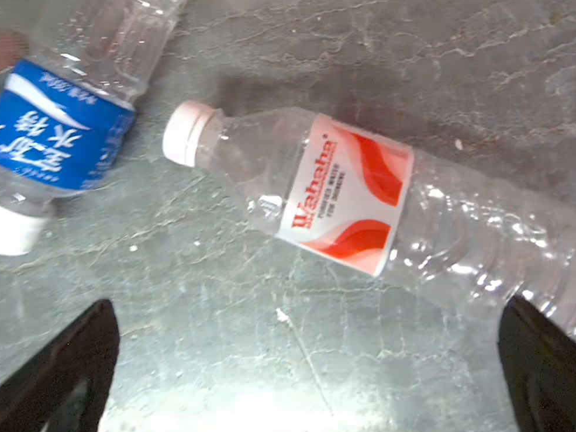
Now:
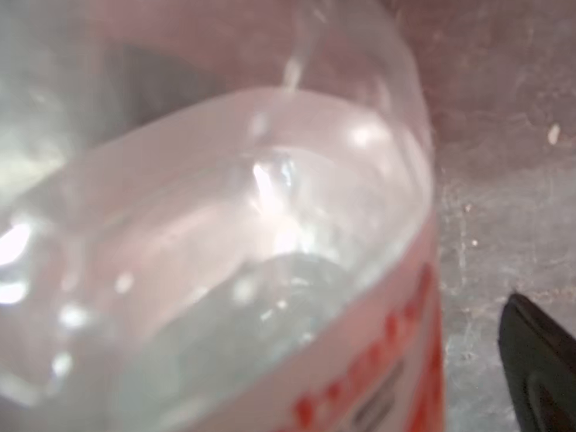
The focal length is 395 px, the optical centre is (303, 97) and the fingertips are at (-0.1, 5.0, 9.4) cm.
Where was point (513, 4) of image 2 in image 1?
[408, 88]
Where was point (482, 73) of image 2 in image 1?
[405, 118]
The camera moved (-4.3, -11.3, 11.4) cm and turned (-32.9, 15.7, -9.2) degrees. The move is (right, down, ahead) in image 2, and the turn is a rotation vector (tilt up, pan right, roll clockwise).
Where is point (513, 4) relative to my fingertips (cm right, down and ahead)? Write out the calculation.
Match in image 1: (408, 88)
Lens distortion: small
Without the rotation = (408, 88) rotated by (32.9, -15.7, 9.2) degrees = (325, -154)
Disparity in x = 325 − 513 = -188 px
Pixels from centre = 325 − 303 = 22 px
Depth = (focal length × move right − pixels from centre × move ahead) ÷ disparity = (395 × (-4.3) − 22 × 11.4) ÷ (-188) = (-1698.5 − 250.8) ÷ (-188) = -1949.3 ÷ (-188) = 10.4 cm
Right of the camera ≈ 5.5 cm
Down from the camera ≈ -2.3 cm
From the fingertips = (right, down, depth) − fingertips = (5.5, -2.3, 10.4) − (-0.1, 5.0, 9.4) = (5.6, -7.3, 1.0) cm
Between the fingers? no
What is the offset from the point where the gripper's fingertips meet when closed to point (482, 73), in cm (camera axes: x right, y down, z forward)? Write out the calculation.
Match in image 1: (405, 118)
Lens distortion: small
Without the rotation = (405, 118) rotated by (32.9, -15.7, 9.2) degrees = (313, -117)
Disparity in y = -117 − 73 = -190 px
Pixels from centre = -117 − 97 = -214 px
Depth = (focal length × move down − pixels from centre × move ahead) ÷ disparity = (395 × (-11.3) − (-214) × 11.4) ÷ (-190) = (-4463.5 − (-2439.6)) ÷ (-190) = -2023.9 ÷ (-190) = 10.7 cm
Right of the camera = (x − centre x) × depth ÷ focal length = (482 − 303) × 10.7 ÷ 395 = 4.8 cm
Down from the camera = (y − centre y) × depth ÷ focal length = (73 − 97) × 10.7 ÷ 395 = -0.7 cm
From the fingertips = (right, down, depth) − fingertips = (4.8, -0.7, 10.7) − (-0.1, 5.0, 9.4) = (4.9, -5.7, 1.3) cm
Between the fingers? no
